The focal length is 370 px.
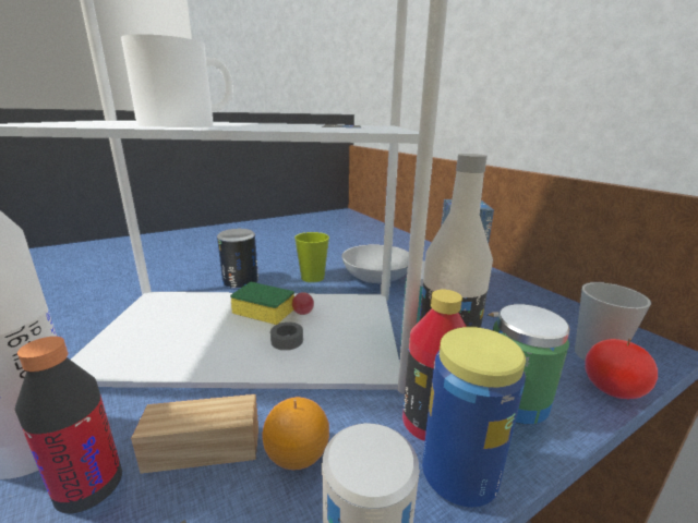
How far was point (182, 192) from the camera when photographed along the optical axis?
3.621 feet

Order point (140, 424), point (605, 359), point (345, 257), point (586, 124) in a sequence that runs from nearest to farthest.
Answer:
point (140, 424), point (605, 359), point (345, 257), point (586, 124)

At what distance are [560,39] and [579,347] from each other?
2.449m

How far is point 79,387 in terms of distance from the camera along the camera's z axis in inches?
12.32

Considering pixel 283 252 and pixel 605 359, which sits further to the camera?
pixel 283 252

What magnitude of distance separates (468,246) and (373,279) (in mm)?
370

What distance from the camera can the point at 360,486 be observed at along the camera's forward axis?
0.234m

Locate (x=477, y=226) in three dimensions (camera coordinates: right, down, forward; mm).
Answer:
(140, -39, 407)

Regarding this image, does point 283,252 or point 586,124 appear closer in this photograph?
point 283,252

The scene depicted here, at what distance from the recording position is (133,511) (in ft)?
1.108

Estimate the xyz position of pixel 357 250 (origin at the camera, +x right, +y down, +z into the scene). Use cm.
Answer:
(1.9, -2.7, 87.2)

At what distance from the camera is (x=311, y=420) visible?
1.199ft

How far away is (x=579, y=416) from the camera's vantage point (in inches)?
17.89

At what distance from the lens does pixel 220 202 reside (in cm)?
117.1

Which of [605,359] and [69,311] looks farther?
[69,311]

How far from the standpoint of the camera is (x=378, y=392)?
0.487 meters

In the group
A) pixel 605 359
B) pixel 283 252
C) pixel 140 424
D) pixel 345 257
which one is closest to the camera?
pixel 140 424

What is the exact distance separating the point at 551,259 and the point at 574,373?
0.302 meters

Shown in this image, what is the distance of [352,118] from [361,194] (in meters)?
0.269

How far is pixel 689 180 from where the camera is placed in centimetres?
208.1

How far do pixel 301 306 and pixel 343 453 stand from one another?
1.267 feet

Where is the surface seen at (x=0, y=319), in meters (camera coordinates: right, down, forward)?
(-0.301, 0.050, 0.321)

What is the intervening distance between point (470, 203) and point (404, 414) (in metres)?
0.255
